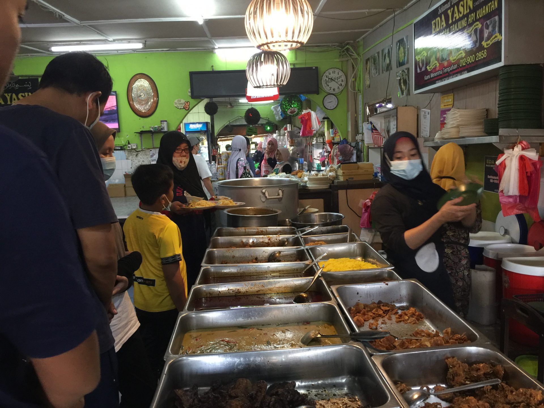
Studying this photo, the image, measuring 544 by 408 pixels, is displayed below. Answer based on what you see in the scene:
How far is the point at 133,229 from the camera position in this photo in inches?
91.0

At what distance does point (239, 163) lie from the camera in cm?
695

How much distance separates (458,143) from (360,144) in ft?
12.3

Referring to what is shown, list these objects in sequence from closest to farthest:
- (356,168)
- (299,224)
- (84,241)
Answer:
(84,241)
(299,224)
(356,168)

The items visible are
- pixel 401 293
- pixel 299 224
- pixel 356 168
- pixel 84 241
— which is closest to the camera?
pixel 84 241

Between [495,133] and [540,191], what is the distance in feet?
1.88

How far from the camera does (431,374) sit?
1341 mm

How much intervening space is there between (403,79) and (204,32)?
11.0 ft

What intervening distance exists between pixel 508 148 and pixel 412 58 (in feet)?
8.47

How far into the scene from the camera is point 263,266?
2.41m

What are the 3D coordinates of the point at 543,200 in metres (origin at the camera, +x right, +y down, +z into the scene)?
(2.14, -0.03, 2.99)

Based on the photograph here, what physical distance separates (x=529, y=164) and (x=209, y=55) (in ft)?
21.2

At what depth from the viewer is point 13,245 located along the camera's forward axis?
0.53m

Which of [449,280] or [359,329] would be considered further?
[449,280]

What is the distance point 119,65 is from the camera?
764 cm

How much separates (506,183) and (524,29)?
3.91 ft

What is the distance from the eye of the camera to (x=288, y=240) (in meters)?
2.94

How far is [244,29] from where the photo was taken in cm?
627

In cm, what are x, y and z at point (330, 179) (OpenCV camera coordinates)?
(81, -34, 524)

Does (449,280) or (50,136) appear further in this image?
(449,280)

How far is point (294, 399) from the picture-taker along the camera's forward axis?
1184mm

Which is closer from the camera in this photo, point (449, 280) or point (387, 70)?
point (449, 280)

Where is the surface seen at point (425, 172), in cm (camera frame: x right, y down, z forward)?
(92, -19, 227)
